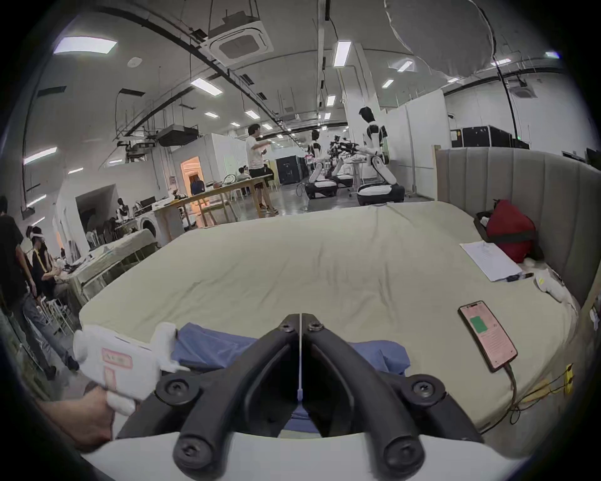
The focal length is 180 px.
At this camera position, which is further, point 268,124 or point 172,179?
point 268,124

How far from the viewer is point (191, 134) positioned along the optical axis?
534.5 centimetres

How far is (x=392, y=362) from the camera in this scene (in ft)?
0.648

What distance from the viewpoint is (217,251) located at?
2.607 feet

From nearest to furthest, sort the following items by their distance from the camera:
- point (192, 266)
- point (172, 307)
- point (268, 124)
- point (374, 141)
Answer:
point (172, 307) < point (192, 266) < point (374, 141) < point (268, 124)

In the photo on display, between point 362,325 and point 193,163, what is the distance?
8.339m

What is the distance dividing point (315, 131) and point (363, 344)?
409.5 cm

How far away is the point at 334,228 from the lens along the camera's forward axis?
0.805m

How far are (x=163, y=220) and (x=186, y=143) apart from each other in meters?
5.838

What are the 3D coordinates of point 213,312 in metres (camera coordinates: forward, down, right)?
(0.394, 0.182, -0.223)

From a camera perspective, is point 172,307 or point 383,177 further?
point 383,177

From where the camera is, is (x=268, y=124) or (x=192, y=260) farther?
(x=268, y=124)

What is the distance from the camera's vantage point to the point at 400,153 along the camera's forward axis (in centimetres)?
290.5

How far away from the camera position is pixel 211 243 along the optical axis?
0.929 m

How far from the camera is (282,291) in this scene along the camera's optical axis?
17.44 inches

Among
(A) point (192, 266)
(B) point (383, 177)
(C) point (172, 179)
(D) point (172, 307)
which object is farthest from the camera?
(C) point (172, 179)

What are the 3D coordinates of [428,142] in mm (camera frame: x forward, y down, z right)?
(2019, -1546, 2005)

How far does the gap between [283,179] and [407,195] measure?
20.093 feet

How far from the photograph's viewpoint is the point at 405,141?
262.5 centimetres

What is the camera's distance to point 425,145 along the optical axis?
2126 mm

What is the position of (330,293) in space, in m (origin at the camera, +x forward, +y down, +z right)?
(0.405, 0.125, 0.070)

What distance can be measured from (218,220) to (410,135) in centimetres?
433.1

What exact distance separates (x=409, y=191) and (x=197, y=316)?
3.657 m
